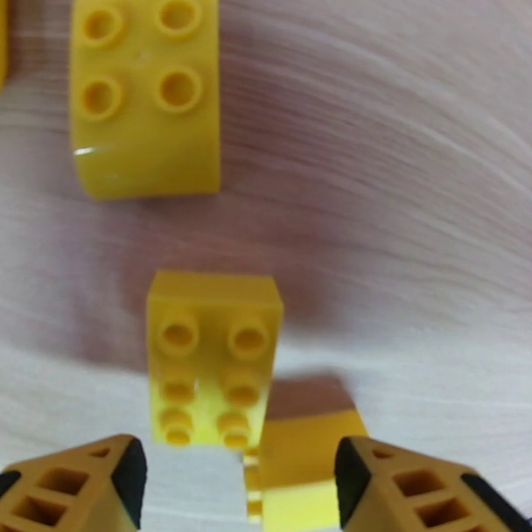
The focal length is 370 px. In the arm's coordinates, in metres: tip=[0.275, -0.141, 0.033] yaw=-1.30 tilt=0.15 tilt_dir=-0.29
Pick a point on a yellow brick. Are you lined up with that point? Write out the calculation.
Yellow brick: pixel (213, 354)
Spot straight below the gripper: (244, 439)
Gap right in the picture ≈ -0.008 m
Gap up in the picture ≈ 0.028 m
Picture right, in the arm's axes = (cos(yaw), sin(yaw)) = (cos(-1.30), sin(-1.30)) = (0.267, -0.964)
Picture up, in the arm's axes = (-sin(yaw), cos(yaw)) = (0.964, 0.267)
Move = gap right × picture right + gap up × picture up = -0.008 × (0.267, -0.964) + 0.028 × (0.964, 0.267) = (0.025, 0.015) m
Target = tip + move = (0.275, -0.141) + (0.025, 0.015) = (0.300, -0.126) m
Length of the move = √(0.025² + 0.015²) = 0.029 m
Lined up (within 0.02 m)? 0.029 ≥ 0.02, so no
